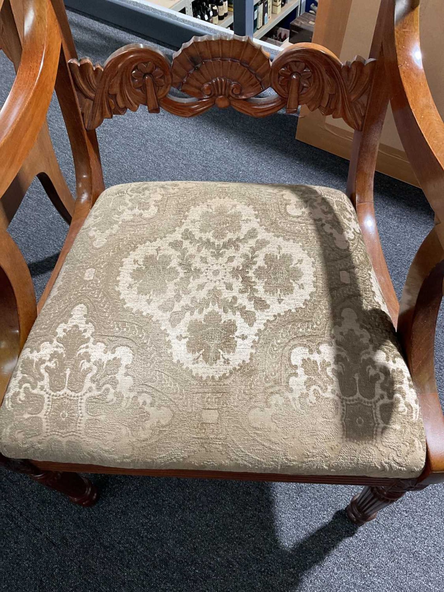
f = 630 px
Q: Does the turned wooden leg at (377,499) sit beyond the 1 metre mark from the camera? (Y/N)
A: N
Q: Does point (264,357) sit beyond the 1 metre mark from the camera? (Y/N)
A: N
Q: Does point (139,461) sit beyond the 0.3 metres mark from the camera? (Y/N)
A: Y
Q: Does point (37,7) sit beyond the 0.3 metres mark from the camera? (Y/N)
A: Y
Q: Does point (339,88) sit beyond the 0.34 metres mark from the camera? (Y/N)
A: Y
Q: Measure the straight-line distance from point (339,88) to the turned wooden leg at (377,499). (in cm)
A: Straight line: 51.2 centimetres.
